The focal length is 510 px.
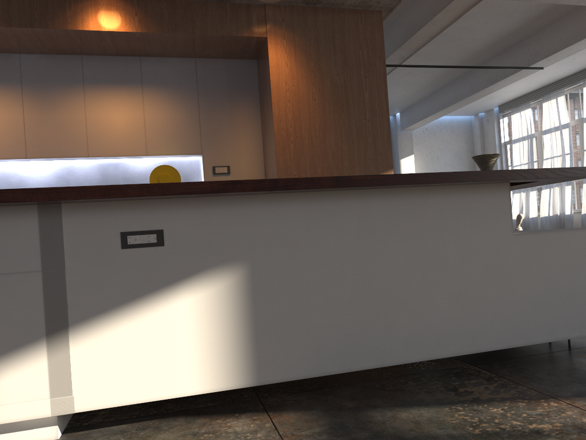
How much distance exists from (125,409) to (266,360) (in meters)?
0.71

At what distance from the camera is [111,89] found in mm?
4614

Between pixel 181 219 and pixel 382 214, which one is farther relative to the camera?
pixel 382 214

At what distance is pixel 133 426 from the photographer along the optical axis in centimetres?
208

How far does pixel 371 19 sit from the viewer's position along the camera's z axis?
4.62 m

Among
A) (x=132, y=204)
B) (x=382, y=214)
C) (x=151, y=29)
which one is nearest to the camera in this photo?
(x=132, y=204)

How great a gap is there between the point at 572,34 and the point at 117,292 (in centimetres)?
855

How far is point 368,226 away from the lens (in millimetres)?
2279

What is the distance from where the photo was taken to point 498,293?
7.93 ft

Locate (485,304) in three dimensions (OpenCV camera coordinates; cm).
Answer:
(92, 40, 240)

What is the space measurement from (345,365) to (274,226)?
0.69 m

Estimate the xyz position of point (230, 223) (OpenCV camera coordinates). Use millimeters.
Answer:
(-260, 16, 2140)

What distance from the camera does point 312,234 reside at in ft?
7.28

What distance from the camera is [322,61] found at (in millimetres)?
4490

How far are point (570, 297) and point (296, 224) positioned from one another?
1467 mm

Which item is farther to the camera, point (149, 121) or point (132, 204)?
point (149, 121)

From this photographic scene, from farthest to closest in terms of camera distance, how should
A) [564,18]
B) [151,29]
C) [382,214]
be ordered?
[564,18] > [151,29] > [382,214]

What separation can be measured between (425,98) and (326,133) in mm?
9152

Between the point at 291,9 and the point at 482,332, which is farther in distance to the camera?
the point at 291,9

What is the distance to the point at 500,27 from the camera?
8477 millimetres

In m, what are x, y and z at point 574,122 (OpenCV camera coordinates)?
(6.66, -2.31, 11.86)

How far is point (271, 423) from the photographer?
1.98 m

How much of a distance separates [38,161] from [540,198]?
12.2m
